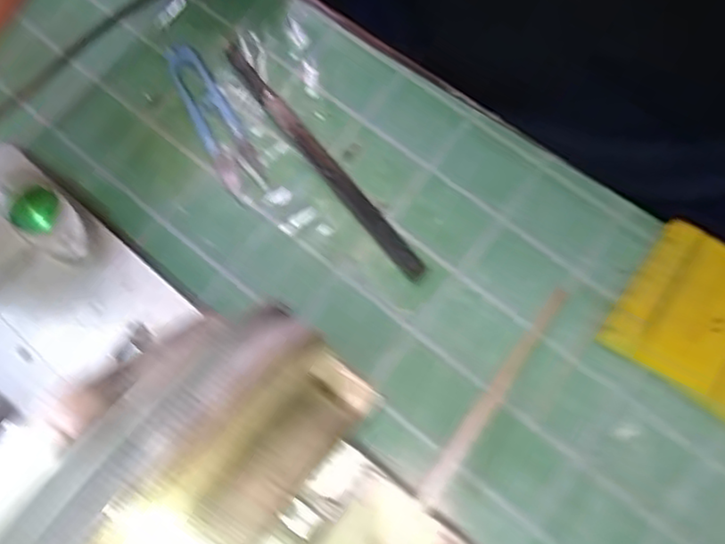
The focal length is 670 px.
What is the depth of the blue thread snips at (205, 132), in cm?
38.1
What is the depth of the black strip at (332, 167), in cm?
37.2
